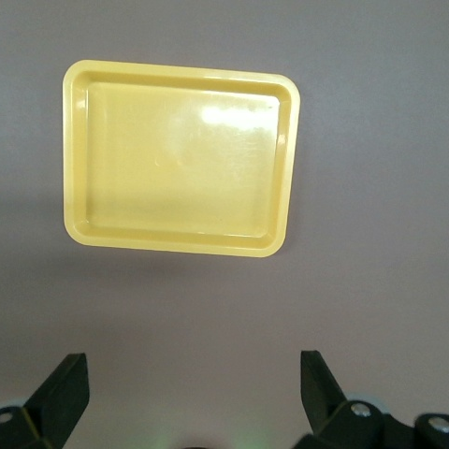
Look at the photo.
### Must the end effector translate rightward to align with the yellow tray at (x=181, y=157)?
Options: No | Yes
No

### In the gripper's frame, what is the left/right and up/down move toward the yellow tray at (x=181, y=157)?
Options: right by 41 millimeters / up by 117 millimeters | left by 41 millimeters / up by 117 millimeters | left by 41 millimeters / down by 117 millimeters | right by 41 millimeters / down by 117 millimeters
left by 41 millimeters / up by 117 millimeters

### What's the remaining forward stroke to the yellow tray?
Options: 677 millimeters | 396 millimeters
396 millimeters

